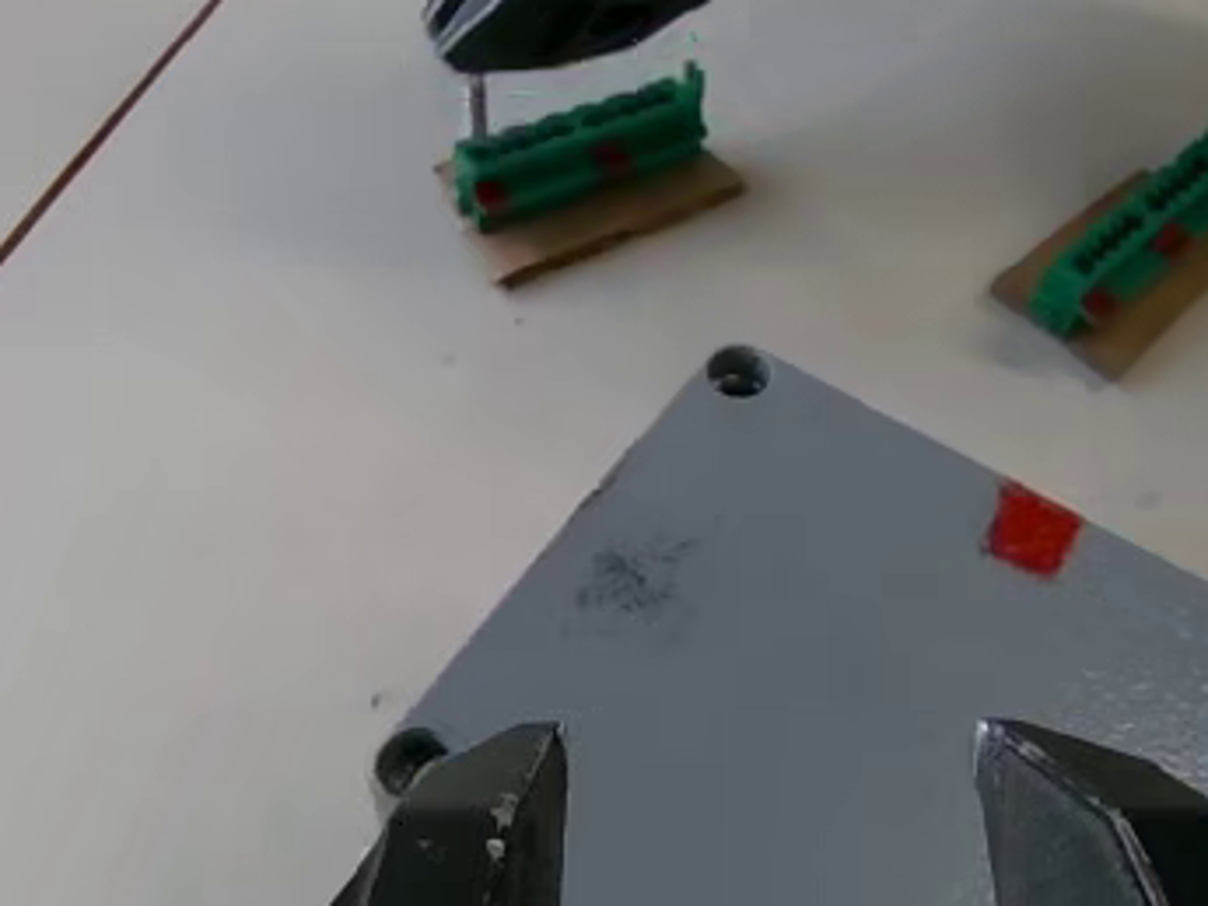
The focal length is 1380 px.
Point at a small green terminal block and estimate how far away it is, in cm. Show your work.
Location: (589, 152)
Edge pixels: (452, 194), (700, 110)
Size in pixels = √((700 − 452)² + (194 − 110)²) = 262 px
Real size ≈ 4.6 cm
Depth = focal length × real size ÷ size in pixels = 1380 × 4.6 ÷ 262 = 24.2 cm
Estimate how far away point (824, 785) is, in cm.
13.5
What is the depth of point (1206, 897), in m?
0.07
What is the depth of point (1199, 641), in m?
0.14
